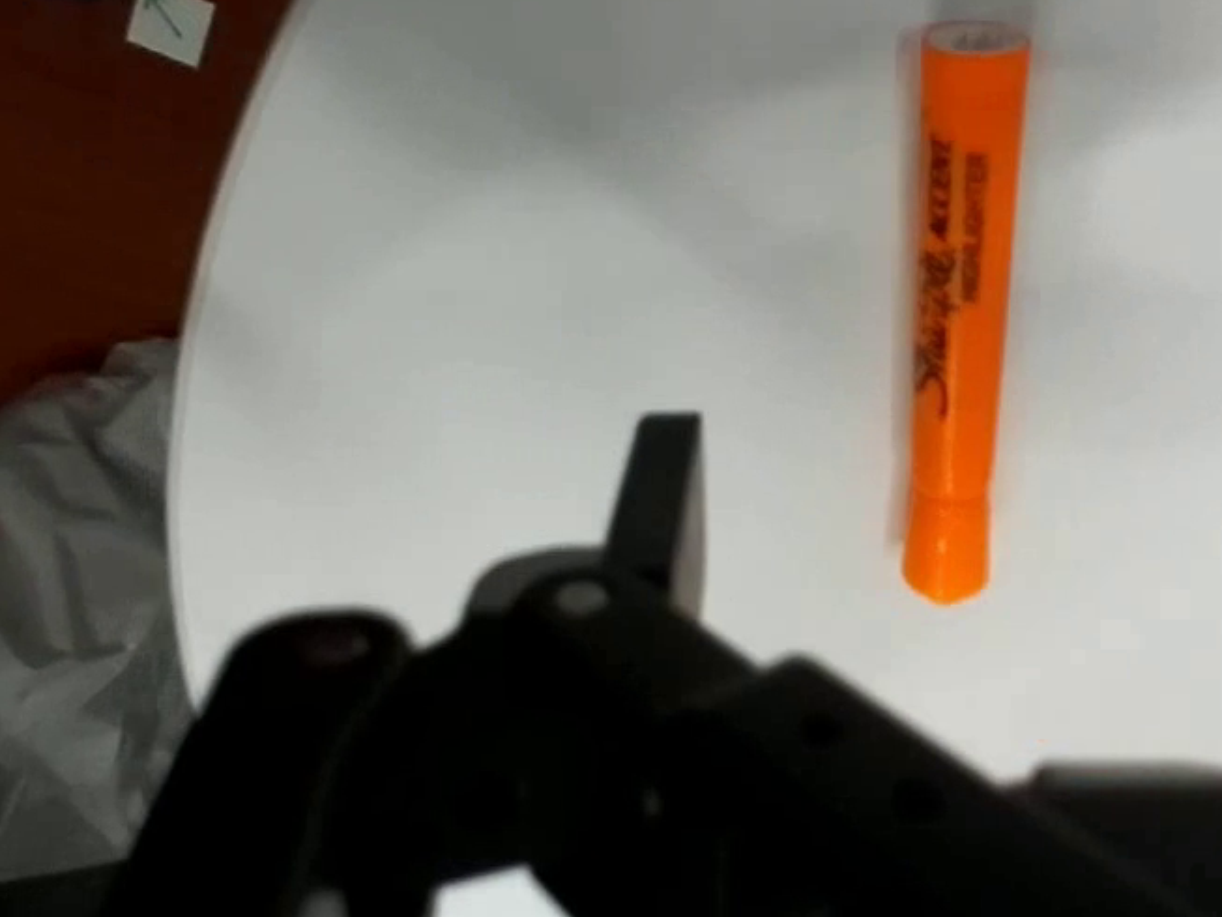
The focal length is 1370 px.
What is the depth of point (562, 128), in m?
0.245
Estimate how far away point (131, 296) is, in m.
1.016
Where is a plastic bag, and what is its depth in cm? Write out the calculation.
Position in the image: (53, 644)
Endpoints: (24, 395), (45, 876)
Apparent size = sqrt((45 - 24)^2 + (876 - 395)^2) = 481 px
Physical size: about 32.9 cm
Distance from the camera = focal length * physical size / apparent size = 1370 * 32.9 / 481 = 93.7 cm
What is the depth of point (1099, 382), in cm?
27.4
